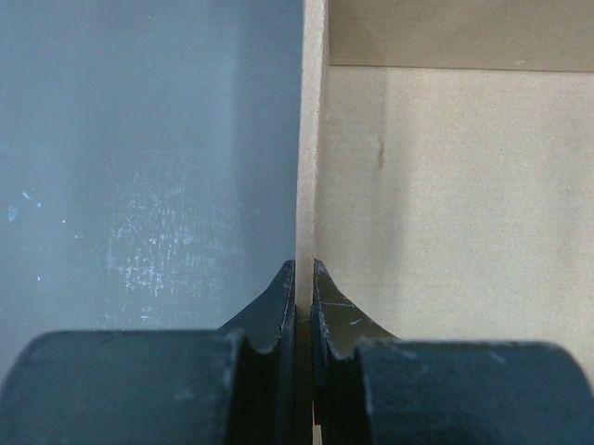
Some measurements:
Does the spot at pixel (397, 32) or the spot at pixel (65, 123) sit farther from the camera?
The spot at pixel (65, 123)

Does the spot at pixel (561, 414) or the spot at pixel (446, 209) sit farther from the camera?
The spot at pixel (446, 209)

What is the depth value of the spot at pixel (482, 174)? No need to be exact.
16 cm

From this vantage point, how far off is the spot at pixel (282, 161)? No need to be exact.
16 cm

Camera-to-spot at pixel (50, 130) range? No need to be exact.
16 cm

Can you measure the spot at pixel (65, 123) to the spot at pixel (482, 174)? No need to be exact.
19 cm

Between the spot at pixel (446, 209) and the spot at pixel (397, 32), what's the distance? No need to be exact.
8 cm

